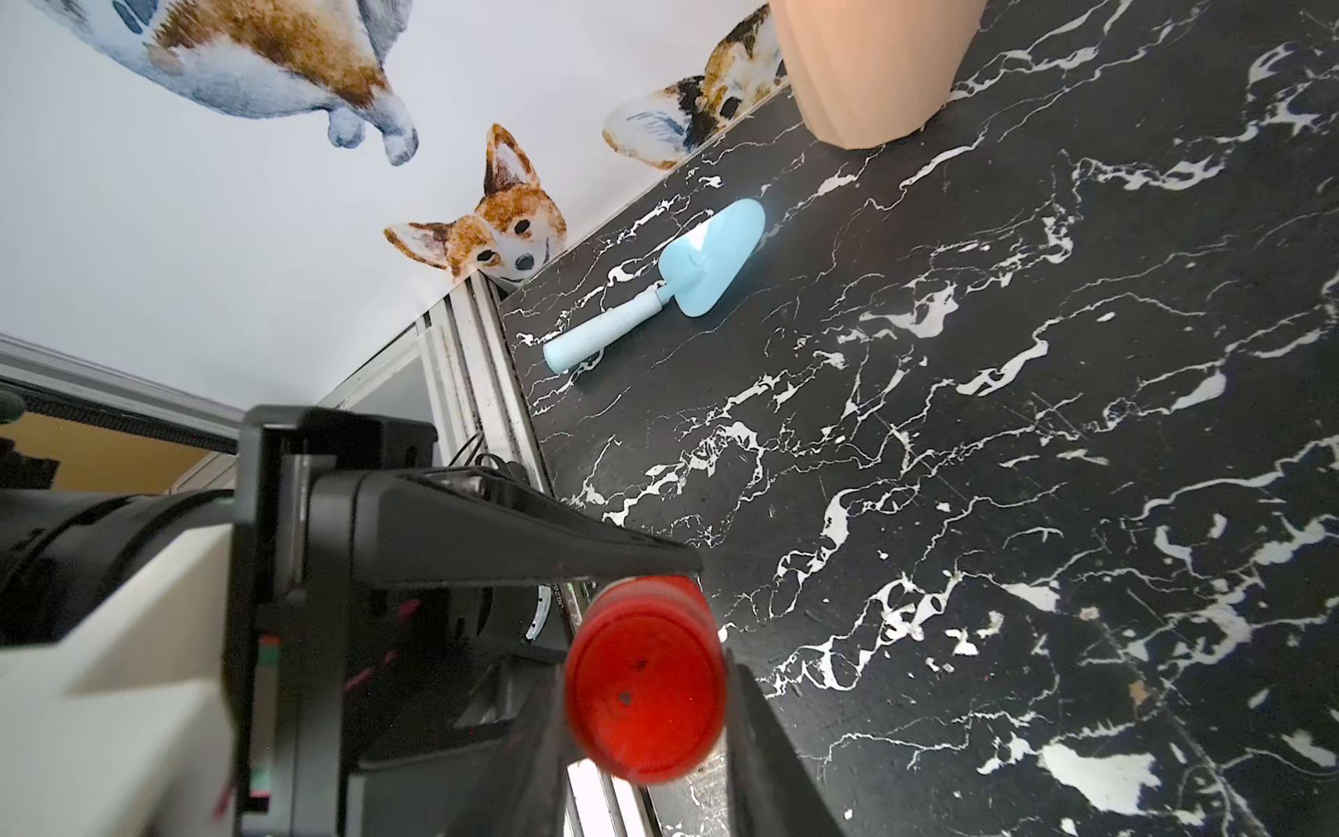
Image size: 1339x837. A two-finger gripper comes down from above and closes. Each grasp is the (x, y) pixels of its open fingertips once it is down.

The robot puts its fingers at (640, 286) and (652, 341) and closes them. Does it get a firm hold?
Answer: Yes

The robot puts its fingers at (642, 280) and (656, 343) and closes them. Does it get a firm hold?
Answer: Yes

